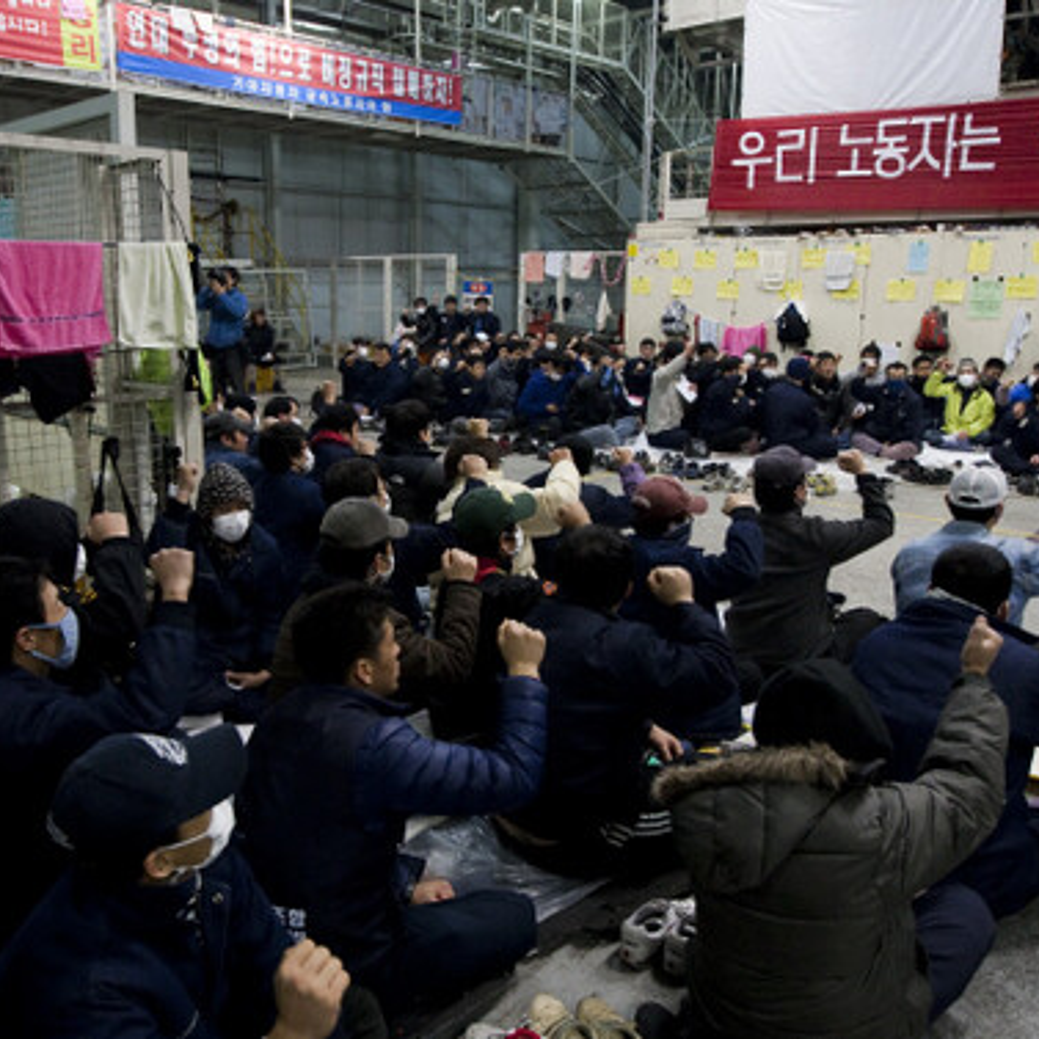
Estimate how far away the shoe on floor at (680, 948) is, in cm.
279.3
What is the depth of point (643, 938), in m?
2.871
